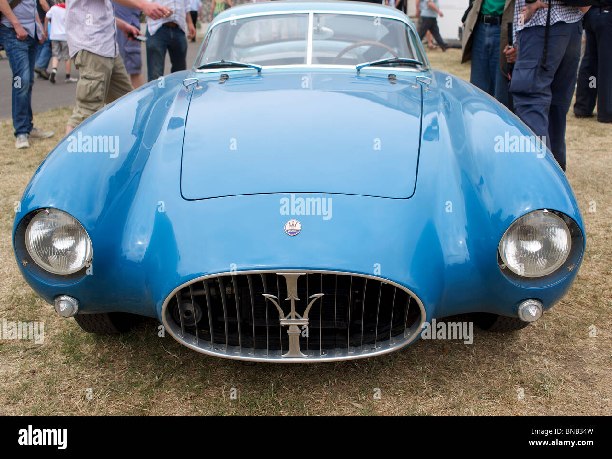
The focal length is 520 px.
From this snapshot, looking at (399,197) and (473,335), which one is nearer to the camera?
(399,197)

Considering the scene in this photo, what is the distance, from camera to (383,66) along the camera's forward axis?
3.00m

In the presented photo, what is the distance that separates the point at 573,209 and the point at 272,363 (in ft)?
4.29

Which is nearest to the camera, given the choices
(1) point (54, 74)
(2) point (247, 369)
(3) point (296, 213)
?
(3) point (296, 213)

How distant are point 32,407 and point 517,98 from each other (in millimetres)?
3517

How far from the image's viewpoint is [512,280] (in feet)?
6.00

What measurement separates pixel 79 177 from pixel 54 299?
466 mm

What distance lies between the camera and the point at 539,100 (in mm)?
3665

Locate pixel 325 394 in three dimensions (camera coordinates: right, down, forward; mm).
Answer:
(77, 645, 2035)

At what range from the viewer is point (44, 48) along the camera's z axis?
357 inches

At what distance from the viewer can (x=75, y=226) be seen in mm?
1868

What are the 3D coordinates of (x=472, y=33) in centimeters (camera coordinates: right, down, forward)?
(148, -174, 463)

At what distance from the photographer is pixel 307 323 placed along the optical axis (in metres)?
1.78

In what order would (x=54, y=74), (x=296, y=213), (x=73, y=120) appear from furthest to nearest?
1. (x=54, y=74)
2. (x=73, y=120)
3. (x=296, y=213)

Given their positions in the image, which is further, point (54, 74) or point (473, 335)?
point (54, 74)

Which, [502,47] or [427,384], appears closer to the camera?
[427,384]

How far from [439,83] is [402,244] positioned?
1452 millimetres

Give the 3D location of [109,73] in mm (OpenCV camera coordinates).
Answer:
(-1633, -1293, 4320)

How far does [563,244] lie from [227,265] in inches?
45.2

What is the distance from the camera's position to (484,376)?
83.8 inches

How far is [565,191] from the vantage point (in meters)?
1.91

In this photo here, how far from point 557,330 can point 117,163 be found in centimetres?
210

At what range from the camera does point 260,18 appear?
3320 millimetres
